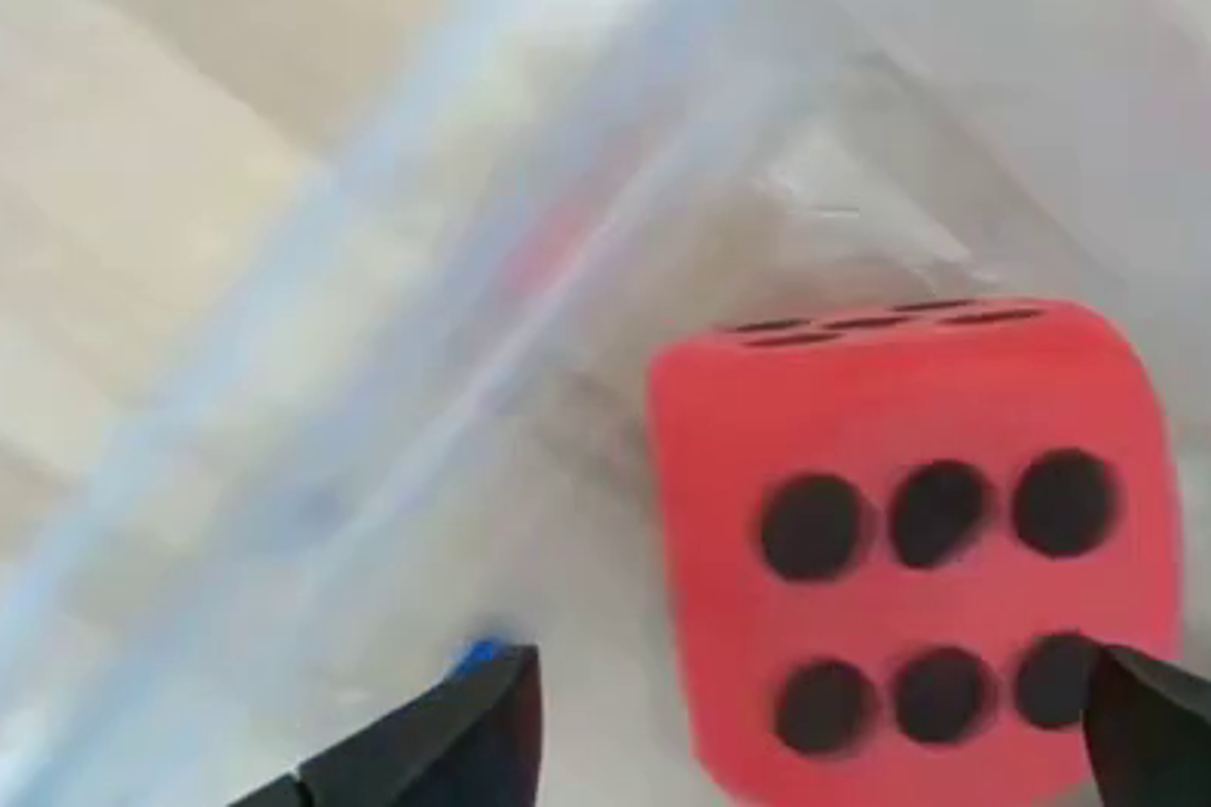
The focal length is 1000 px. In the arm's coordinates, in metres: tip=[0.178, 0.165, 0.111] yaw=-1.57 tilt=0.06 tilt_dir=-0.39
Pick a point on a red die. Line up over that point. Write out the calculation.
Red die: at (915, 463)
Going straight down, the gripper lands at: (796, 551)
Error right in the image ≈ 0.018 m
Error up in the image ≈ 0.013 m
Image right, in the arm's axes = (cos(yaw), sin(yaw)) = (cos(-1.57), sin(-1.57)) = (0.001, -1.000)
Image up, in the arm's axes = (-sin(yaw), cos(yaw)) = (1.000, 0.001)
Move = error right · image right + error up · image up = 0.018 · (0.001, -1.000) + 0.013 · (1.000, 0.001) = (0.013, -0.018) m
New position = tip + move = (0.178, 0.165) + (0.013, -0.018) = (0.191, 0.147) m
Length of the move = √(0.013² + (-0.018)²) = 0.022 m
Already lined up (within 0.02 m)? 0.022 ≥ 0.02, so no
